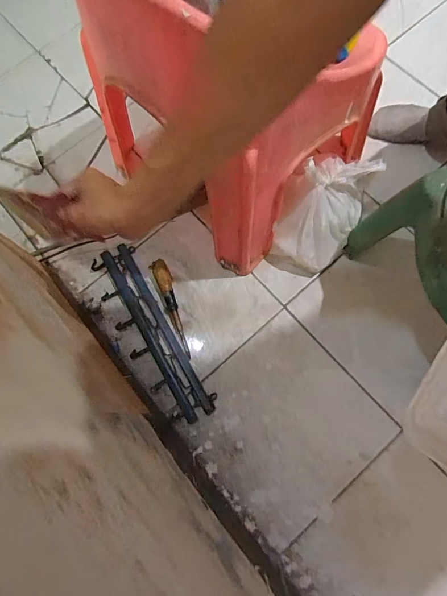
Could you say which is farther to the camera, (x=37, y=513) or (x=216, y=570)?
(x=216, y=570)

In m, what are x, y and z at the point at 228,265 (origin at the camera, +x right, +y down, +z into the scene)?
(0.011, -0.066, 0.726)

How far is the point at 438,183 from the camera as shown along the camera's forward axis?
0.481 metres

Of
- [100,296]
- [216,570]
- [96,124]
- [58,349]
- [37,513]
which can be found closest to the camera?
[37,513]

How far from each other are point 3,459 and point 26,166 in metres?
0.809

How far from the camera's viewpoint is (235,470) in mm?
627

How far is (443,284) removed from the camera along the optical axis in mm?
445

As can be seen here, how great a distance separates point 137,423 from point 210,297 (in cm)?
31.4

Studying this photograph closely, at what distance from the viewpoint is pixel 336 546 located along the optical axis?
1.941ft

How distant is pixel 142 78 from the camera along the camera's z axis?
17.15 inches

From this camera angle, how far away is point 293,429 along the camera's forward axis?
0.643 metres

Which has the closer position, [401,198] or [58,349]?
[58,349]

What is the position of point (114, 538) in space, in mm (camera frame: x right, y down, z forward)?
(-73, 161, 240)

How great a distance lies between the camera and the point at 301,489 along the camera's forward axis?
615 mm

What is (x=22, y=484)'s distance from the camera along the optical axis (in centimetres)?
20.0

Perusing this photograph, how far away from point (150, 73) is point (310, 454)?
62.3 cm

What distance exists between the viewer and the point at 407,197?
54.5 cm

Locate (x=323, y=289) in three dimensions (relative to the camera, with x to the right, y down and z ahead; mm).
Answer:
(195, -16, 703)

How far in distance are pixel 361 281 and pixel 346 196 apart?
6.44 inches

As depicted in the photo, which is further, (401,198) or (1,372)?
(401,198)

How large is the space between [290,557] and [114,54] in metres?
0.779

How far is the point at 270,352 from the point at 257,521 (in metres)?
0.286

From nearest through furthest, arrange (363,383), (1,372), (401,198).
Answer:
1. (1,372)
2. (401,198)
3. (363,383)
